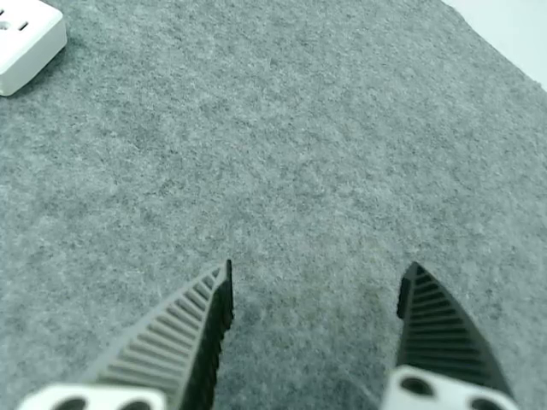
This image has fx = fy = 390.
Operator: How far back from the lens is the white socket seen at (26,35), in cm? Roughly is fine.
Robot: about 18 cm
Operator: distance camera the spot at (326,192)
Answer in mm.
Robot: about 229 mm
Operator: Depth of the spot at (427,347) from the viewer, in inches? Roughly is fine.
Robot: about 3 in
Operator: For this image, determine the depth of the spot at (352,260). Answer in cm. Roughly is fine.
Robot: about 21 cm
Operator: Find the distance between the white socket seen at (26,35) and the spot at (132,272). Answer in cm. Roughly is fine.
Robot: about 12 cm
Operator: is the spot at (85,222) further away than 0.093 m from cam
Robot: yes
